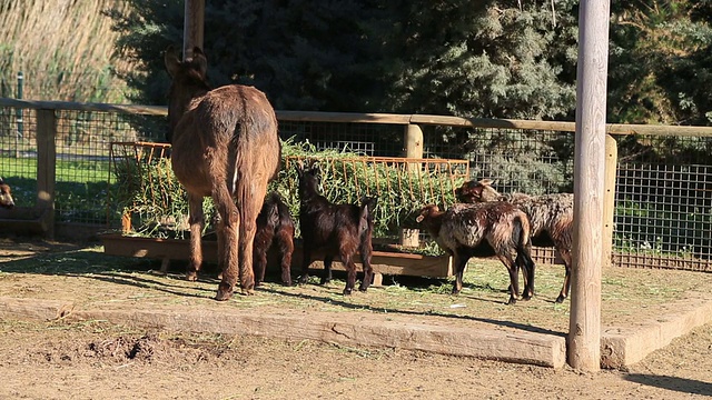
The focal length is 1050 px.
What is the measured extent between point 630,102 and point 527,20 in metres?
1.95

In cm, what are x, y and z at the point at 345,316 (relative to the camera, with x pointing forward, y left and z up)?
(815, 8, -91)

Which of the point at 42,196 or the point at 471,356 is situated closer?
the point at 471,356

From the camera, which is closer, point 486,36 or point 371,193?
point 371,193

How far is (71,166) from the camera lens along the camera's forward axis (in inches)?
661

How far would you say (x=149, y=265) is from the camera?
36.5ft

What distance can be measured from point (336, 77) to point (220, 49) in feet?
6.10

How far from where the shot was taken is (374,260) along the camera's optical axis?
10.0m

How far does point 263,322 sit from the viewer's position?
797cm

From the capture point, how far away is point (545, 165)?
13562 mm

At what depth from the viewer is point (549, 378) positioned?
7.13 metres

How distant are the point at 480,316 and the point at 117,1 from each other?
21938 mm

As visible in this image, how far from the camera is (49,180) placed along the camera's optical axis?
13.5 meters

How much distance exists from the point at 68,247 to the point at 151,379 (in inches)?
262

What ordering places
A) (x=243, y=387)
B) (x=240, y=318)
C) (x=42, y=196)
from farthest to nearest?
1. (x=42, y=196)
2. (x=240, y=318)
3. (x=243, y=387)

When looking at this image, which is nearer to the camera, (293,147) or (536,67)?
(293,147)

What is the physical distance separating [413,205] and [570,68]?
5.45 metres

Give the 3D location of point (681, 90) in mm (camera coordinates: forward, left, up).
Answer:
(13570, -4224, 1423)

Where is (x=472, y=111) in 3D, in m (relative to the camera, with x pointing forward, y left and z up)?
(14.20, -1.58, 1.20)

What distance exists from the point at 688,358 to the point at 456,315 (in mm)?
1802

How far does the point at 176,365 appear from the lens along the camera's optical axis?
23.9ft

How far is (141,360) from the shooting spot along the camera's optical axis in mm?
7359

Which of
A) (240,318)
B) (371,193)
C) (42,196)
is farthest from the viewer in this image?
(42,196)
